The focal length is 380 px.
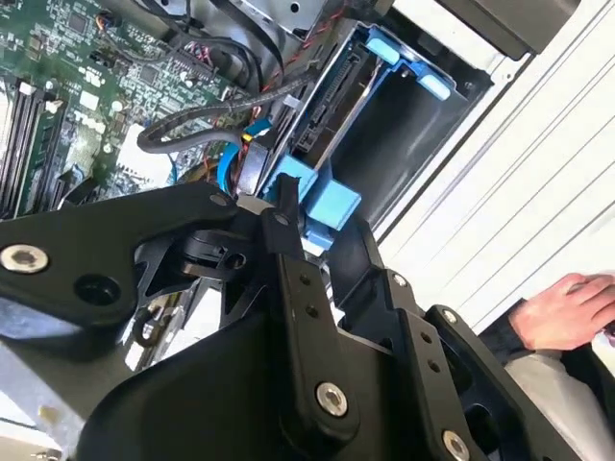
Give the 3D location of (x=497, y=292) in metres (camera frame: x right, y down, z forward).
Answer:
(0.228, 0.076, 0.452)

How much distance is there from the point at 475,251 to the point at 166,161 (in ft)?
1.09

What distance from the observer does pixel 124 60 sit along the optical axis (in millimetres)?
303

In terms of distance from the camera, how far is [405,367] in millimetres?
87

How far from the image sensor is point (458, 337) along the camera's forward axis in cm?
10.8

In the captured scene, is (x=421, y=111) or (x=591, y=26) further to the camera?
(x=591, y=26)

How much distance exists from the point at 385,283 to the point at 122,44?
0.29 meters

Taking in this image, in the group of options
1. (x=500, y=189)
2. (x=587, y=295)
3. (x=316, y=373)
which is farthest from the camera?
(x=587, y=295)

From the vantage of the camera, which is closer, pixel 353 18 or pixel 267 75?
pixel 353 18

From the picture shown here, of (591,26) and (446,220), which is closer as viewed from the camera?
(591,26)

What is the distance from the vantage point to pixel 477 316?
1.549 feet

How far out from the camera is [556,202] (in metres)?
0.39

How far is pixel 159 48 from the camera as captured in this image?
299 millimetres

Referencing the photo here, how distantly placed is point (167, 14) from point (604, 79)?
0.37 metres

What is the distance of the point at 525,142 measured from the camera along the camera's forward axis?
355mm

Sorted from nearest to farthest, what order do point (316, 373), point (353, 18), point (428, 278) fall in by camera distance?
point (316, 373) → point (353, 18) → point (428, 278)

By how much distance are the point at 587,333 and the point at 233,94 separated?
0.61 metres

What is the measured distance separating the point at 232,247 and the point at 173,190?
0.074 feet

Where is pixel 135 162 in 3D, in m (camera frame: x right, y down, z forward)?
(-0.155, -0.060, 0.343)

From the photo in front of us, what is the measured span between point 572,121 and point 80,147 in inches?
17.62

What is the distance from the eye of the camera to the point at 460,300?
1.496ft

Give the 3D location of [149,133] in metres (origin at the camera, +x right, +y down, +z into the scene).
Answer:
(-0.073, -0.044, 0.177)

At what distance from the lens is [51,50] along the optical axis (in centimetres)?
29.9
